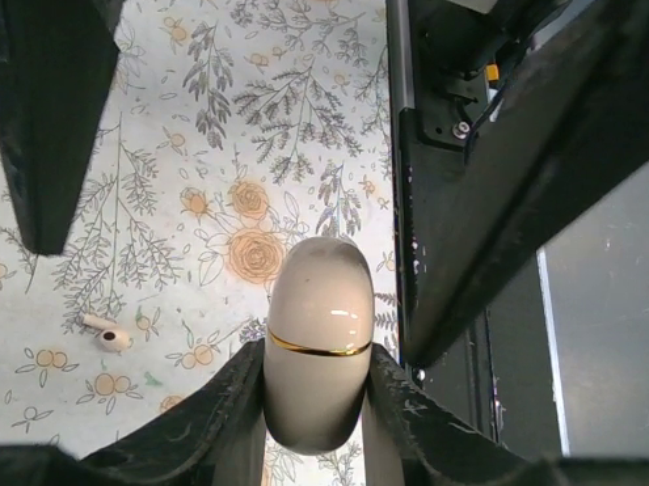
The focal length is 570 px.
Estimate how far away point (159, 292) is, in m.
0.359
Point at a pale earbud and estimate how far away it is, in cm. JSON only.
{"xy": [320, 308], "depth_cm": 11.1}
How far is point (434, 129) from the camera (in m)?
0.469
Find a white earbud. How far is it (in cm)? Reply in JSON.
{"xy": [116, 338], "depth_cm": 32.7}
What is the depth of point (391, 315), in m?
0.414
